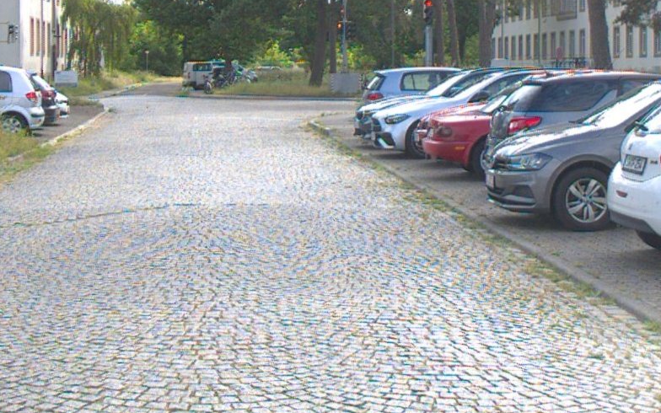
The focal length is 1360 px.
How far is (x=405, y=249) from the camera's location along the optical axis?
38.5 feet

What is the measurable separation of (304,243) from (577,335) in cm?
408

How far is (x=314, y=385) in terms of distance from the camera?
6.66 m

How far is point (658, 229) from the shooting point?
35.8 feet

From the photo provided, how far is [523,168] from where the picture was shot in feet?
44.9

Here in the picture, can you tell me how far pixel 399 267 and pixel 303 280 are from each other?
3.29 ft

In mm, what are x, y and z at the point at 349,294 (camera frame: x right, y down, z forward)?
(125, 563, 9298)

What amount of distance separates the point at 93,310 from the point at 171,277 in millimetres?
1403

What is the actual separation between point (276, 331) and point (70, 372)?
57.1 inches

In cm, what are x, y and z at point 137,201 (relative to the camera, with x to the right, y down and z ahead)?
(-218, -4, 1529)

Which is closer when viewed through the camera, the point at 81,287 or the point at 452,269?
the point at 81,287

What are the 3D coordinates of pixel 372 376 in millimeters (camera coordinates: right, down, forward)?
(203, 799, 6870)

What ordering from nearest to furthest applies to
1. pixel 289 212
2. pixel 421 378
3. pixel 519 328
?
pixel 421 378, pixel 519 328, pixel 289 212

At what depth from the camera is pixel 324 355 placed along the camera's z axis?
24.0 feet

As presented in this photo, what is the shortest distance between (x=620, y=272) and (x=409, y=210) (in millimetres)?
4298

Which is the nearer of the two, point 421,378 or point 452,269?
point 421,378

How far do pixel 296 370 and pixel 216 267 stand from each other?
132 inches

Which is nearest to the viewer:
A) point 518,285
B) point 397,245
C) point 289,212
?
point 518,285

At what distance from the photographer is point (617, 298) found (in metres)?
9.80

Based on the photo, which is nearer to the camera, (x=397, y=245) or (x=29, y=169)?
(x=397, y=245)

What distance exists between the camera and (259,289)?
30.8ft

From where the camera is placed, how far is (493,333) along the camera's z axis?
8032 millimetres

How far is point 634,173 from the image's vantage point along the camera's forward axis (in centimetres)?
1147
